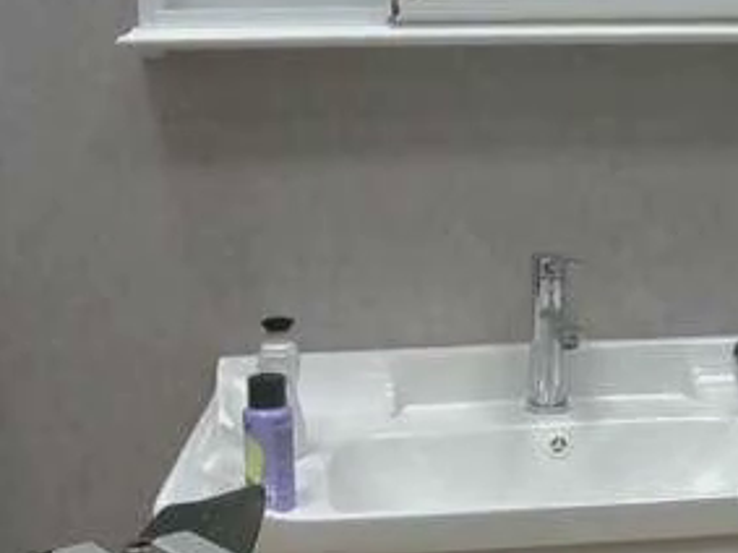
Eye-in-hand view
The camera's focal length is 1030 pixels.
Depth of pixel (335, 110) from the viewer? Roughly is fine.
1.24 m
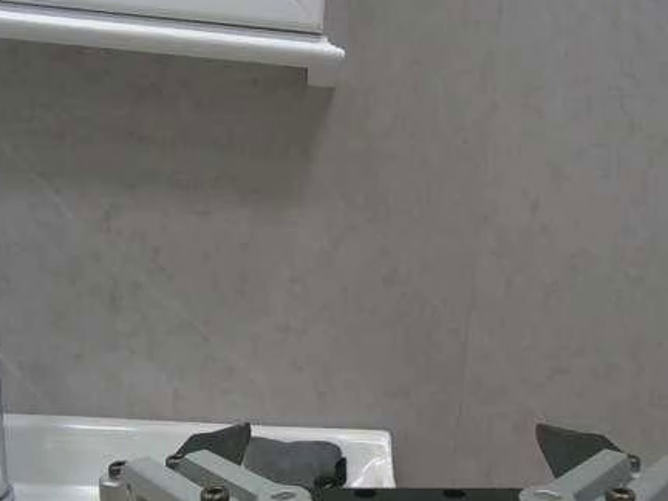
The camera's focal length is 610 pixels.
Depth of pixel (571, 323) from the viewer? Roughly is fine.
0.65 m
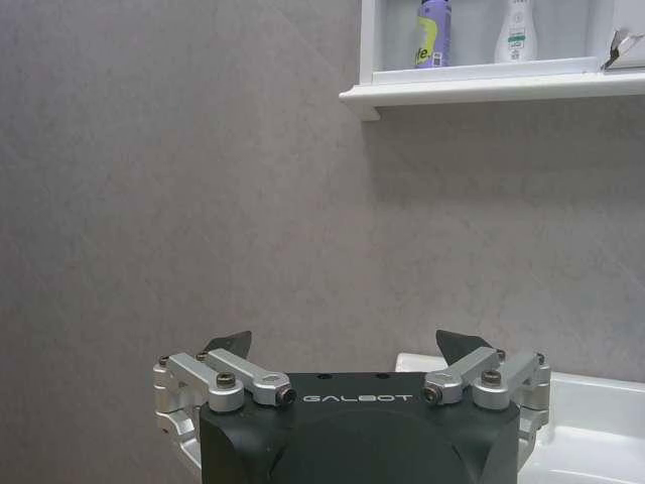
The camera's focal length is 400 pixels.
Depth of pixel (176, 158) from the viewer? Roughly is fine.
0.73 m
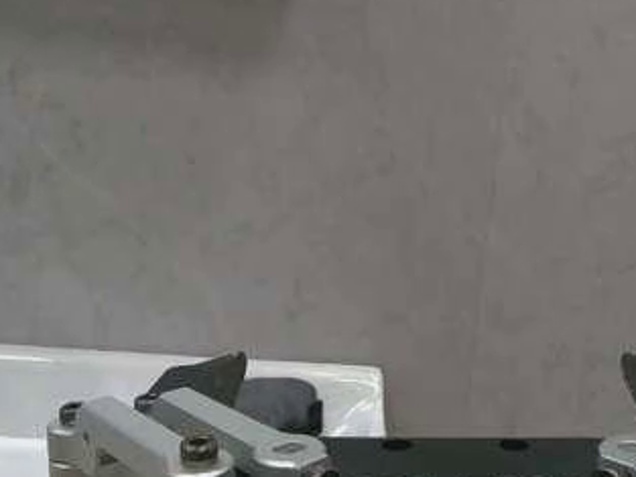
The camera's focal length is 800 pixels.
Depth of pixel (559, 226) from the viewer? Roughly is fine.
0.66 m
